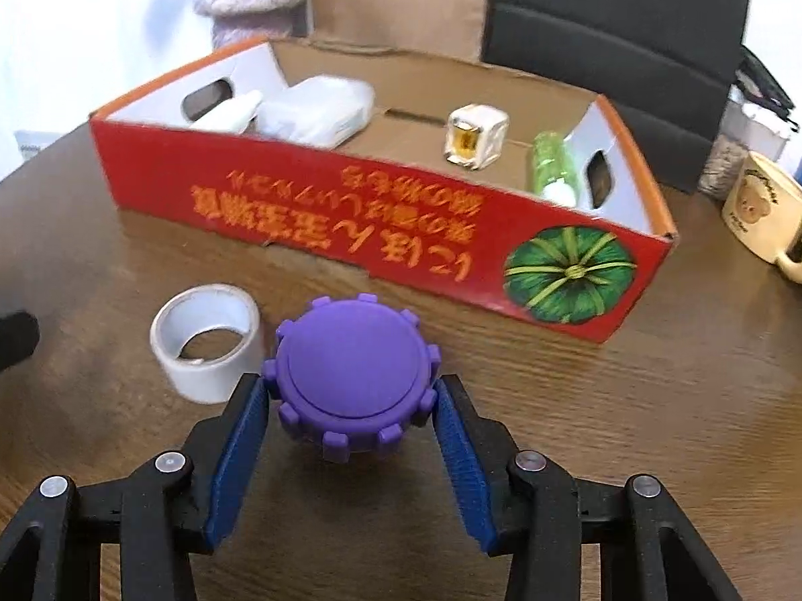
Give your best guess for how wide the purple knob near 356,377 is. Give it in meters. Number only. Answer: 0.050
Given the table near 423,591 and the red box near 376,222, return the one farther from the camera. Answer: red box
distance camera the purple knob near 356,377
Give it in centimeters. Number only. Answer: 11.3
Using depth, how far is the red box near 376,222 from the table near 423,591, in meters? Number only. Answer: 0.150
